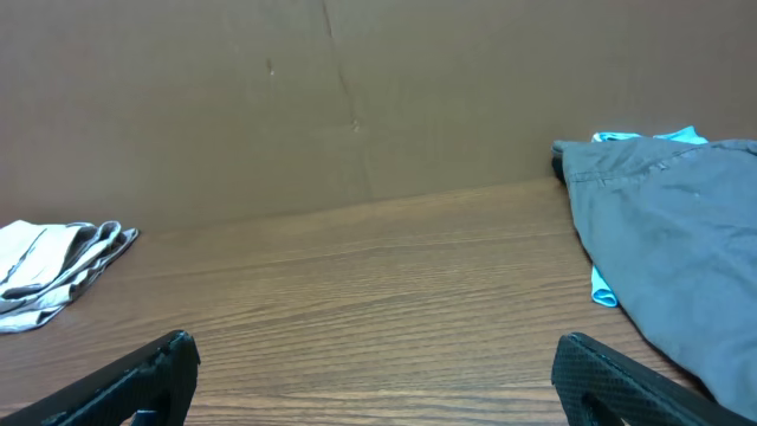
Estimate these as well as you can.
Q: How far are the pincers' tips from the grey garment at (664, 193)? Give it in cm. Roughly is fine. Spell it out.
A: forty-three centimetres
